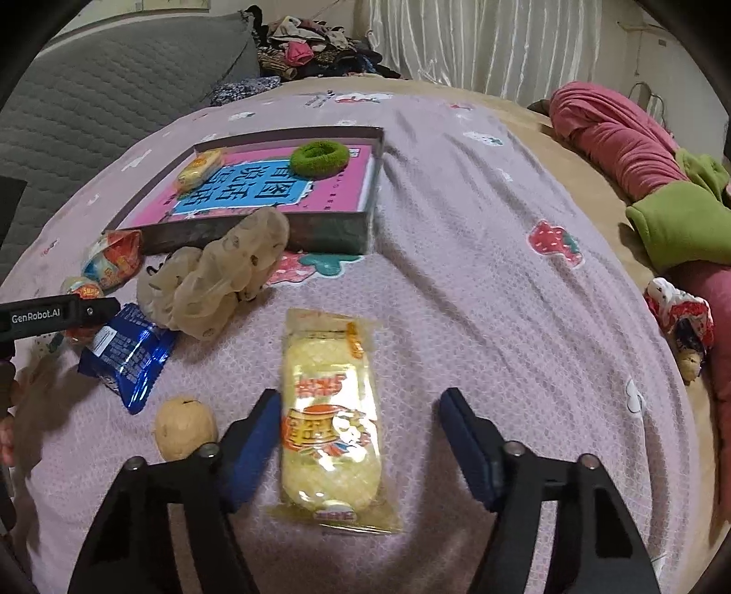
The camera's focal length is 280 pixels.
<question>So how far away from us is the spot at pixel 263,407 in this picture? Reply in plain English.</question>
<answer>9.8 cm from the camera.</answer>
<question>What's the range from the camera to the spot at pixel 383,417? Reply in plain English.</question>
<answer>It's roughly 12.4 cm from the lens.</answer>
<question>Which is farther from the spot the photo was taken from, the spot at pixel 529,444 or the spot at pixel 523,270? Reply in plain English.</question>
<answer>The spot at pixel 523,270 sits farther back.</answer>
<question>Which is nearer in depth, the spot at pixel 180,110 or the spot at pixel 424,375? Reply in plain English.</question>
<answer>Should be the spot at pixel 424,375.</answer>
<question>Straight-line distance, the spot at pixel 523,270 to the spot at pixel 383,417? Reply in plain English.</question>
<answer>I get 15.4 cm.</answer>
